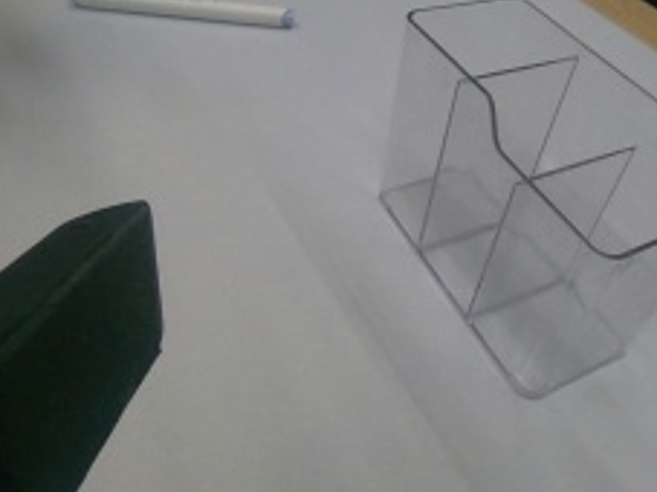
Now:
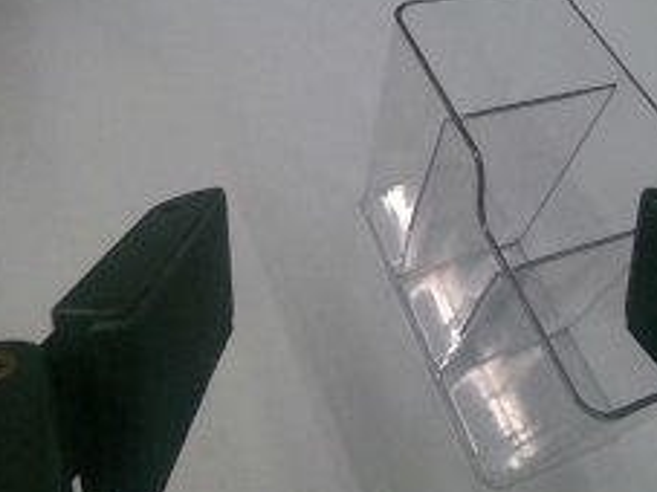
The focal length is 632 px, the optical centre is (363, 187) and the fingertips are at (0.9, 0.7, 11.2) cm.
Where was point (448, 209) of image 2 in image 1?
[465, 159]
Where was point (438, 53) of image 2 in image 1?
[445, 39]
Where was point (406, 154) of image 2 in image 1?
[423, 132]
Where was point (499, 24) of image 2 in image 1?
[484, 24]
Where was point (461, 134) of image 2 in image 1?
[474, 86]
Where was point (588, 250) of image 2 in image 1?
[593, 163]
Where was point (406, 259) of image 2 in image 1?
[426, 230]
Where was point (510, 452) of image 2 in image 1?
[541, 367]
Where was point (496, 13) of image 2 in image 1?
[481, 15]
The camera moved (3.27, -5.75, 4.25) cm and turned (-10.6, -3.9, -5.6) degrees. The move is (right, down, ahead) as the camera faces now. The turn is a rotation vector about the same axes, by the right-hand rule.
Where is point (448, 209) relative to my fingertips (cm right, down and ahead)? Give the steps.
Match in image 1: (465, 159)
Lens distortion: small
With the camera's turn undone = (465, 159) rotated by (10.6, 3.9, 5.6) degrees = (521, 51)
Parallax in y = 51 - 209 = -158 px
Pixels from centre = 51 - 187 = -136 px
Depth = (focal length × move down - pixels from centre × move ahead) / parallax = (632 × (-5.75) - (-136) × 4.25) / (-158) = (-3634 - (-578)) / (-158) = -3056 / (-158) = 19.3 cm
Right of the camera = (x - centre x) × depth / focal length = (448 - 363) × 19.3 / 632 = 2.6 cm
Down from the camera = (y - centre y) × depth / focal length = (209 - 187) × 19.3 / 632 = 0.7 cm
Offset = (right, down, depth) - fingertips = (2.6, 0.7, 19.3) - (0.9, 0.7, 11.2) = (1.7, 0.0, 8.1) cm
Would closing now pinch that exact spot? no
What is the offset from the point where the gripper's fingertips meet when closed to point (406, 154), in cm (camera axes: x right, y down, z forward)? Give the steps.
Match in image 1: (423, 132)
Lens distortion: small
With the camera's turn undone = (423, 132) rotated by (10.6, 3.9, 5.6) degrees = (481, 19)
Parallax in y = 19 - 154 = -135 px
Pixels from centre = 19 - 187 = -168 px
Depth = (focal length × move down - pixels from centre × move ahead) / parallax = (632 × (-5.75) - (-168) × 4.25) / (-135) = (-3634 - (-714)) / (-135) = -2920 / (-135) = 21.6 cm
Right of the camera = (x - centre x) × depth / focal length = (406 - 363) × 21.6 / 632 = 1.5 cm
Down from the camera = (y - centre y) × depth / focal length = (154 - 187) × 21.6 / 632 = -1.1 cm
Offset = (right, down, depth) - fingertips = (1.5, -1.1, 21.6) - (0.9, 0.7, 11.2) = (0.6, -1.8, 10.4) cm
Would closing now pinch that exact spot? no
